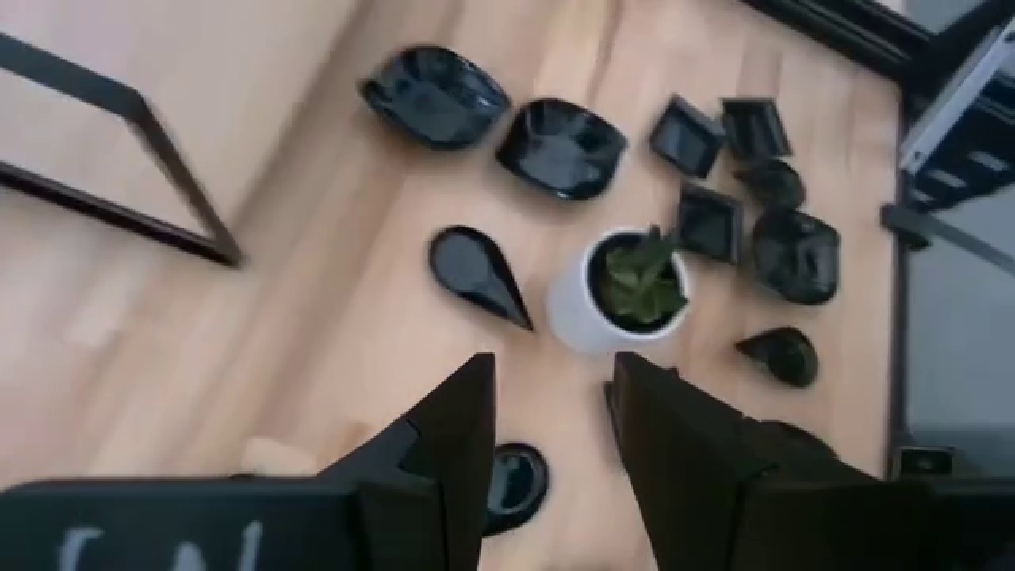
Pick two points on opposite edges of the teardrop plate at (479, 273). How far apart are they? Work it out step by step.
Actual span ≈ 4.3 cm
Edge pixels: (472, 304), (499, 250)
Span in the image = √((499 - 472)² + (304 - 250)²) = 60 px
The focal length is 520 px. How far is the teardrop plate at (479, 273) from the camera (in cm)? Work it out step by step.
Depth = focal length × actual span / span in the image = 520 × 4.3 / 60 = 37.3 cm
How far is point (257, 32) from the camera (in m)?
0.33
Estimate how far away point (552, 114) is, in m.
0.39
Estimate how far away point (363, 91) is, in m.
0.36
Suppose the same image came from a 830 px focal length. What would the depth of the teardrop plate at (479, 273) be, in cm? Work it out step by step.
Depth = focal length × actual span / span in the image = 830 × 4.3 / 60 = 59.5 cm
